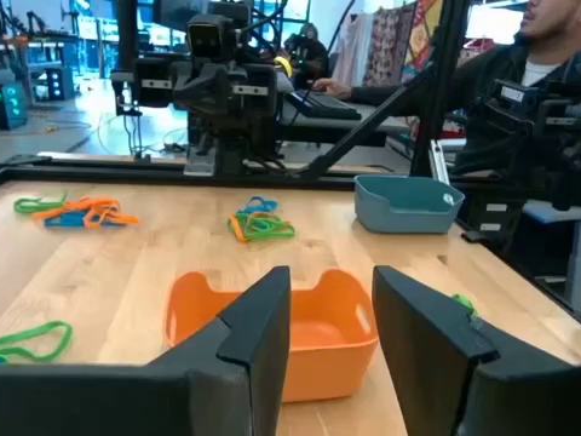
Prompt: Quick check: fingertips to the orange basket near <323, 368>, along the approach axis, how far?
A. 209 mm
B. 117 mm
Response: B

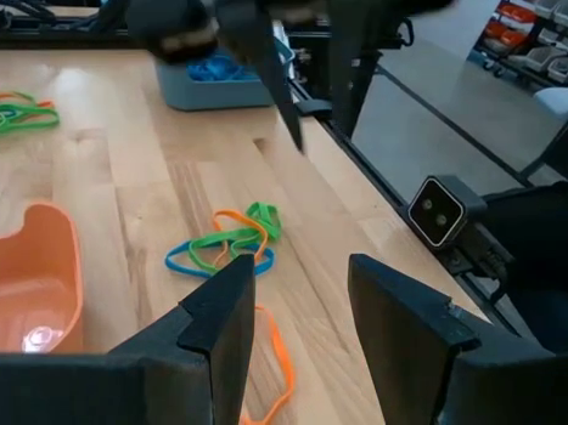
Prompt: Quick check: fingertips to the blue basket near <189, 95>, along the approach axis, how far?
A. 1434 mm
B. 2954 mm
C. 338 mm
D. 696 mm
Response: C

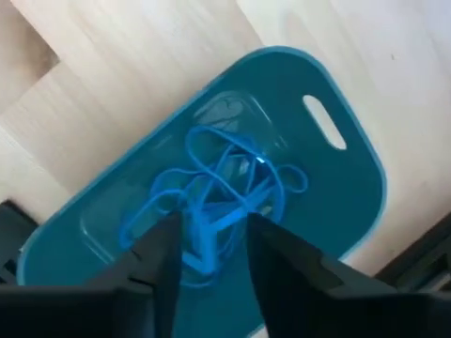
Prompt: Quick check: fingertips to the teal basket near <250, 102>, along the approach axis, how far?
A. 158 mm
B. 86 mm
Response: B

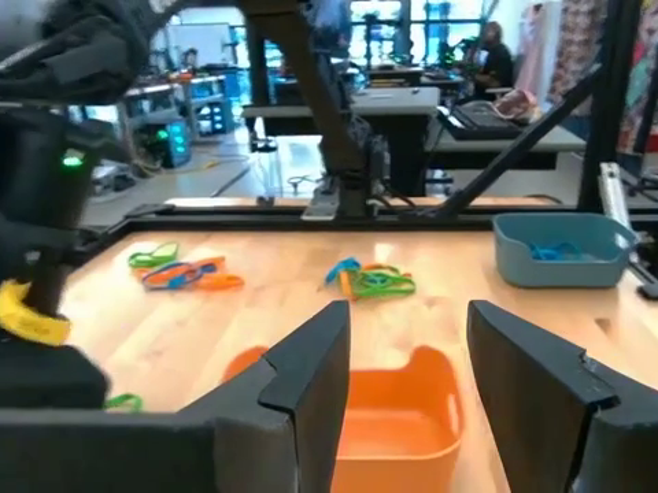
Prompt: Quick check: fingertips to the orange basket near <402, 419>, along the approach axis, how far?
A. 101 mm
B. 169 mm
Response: B

